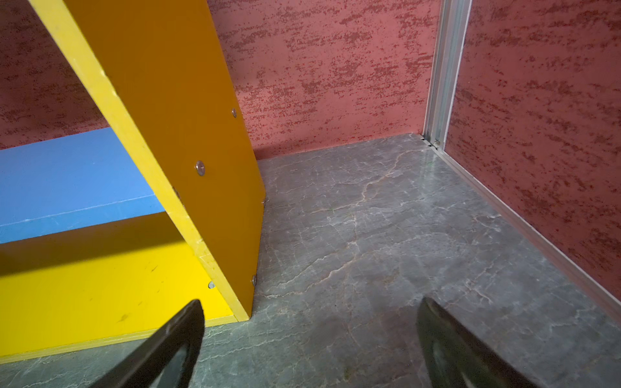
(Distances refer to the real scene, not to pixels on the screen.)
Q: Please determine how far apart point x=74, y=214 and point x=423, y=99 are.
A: 52.6 cm
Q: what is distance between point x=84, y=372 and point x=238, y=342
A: 14.4 cm
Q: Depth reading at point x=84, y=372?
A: 19.8 cm
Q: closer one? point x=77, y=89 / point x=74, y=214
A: Point x=74, y=214
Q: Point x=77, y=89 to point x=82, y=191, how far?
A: 43.2 cm
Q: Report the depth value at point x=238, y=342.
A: 19.6 cm
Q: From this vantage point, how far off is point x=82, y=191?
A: 14.6 cm
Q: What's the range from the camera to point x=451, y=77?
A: 39.6 cm
